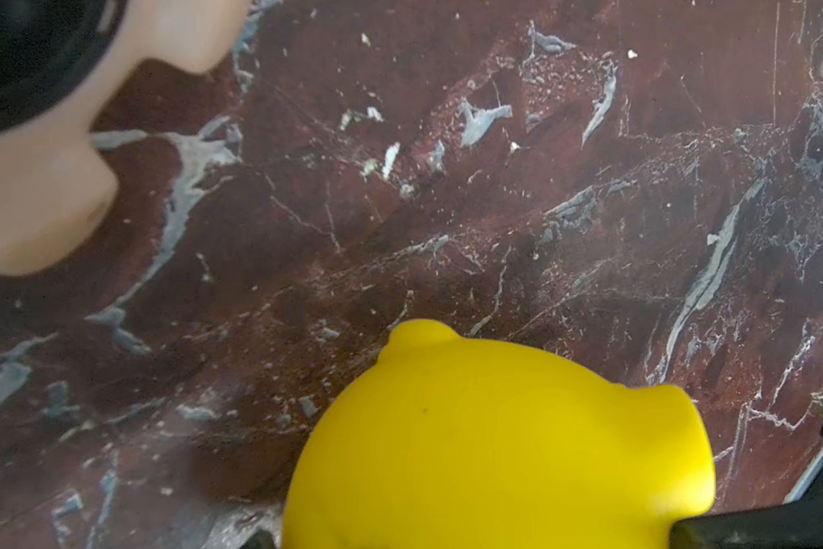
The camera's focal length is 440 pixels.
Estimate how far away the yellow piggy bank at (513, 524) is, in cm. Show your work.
Real size ≈ 7.8 cm
Edge pixels: (288, 498), (667, 543)
Size in the image = √((667 - 288)² + (543 - 498)²) = 382 px
Depth = focal length × real size / size in the image = 440 × 7.8 / 382 = 9.0 cm
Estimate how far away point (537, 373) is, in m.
0.101
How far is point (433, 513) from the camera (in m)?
0.082
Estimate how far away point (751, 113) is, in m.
0.242
